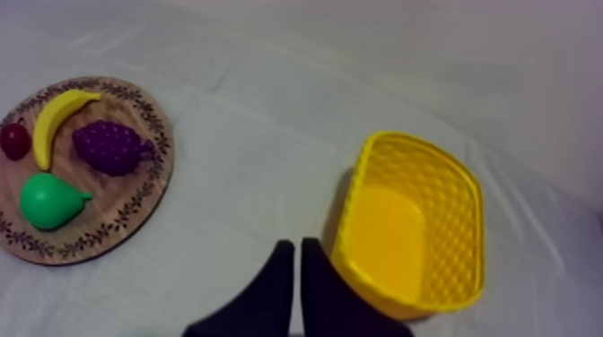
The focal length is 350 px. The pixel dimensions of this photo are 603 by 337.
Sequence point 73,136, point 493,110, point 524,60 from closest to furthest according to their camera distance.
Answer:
1. point 73,136
2. point 524,60
3. point 493,110

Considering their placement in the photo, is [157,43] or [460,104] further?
[460,104]

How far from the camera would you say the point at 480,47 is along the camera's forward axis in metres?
0.521

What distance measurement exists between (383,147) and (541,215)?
1.349ft

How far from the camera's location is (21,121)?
38.0cm

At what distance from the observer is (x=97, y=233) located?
33.9cm

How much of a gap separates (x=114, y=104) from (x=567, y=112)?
0.785m

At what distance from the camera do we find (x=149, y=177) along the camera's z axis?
39.8 cm

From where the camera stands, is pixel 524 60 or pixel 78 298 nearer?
pixel 78 298

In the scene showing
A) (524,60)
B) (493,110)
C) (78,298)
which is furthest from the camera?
(493,110)

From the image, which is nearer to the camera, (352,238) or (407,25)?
(352,238)

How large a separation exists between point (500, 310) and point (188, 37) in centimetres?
69.2

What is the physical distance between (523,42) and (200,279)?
605 mm

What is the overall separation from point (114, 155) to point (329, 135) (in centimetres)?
31.0

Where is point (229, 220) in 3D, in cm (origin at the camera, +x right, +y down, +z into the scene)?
(-9.9, 6.2, 40.9)

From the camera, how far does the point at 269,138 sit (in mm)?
494

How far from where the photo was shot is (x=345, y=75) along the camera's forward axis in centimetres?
62.3

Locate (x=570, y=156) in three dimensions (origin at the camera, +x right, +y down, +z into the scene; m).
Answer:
(0.544, -0.028, 0.588)

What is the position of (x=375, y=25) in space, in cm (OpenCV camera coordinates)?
(10.9, -24.7, 55.6)

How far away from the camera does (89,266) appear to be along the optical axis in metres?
0.323

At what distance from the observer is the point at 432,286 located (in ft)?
1.354

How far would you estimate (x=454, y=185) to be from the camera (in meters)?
0.453

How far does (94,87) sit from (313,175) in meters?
0.361
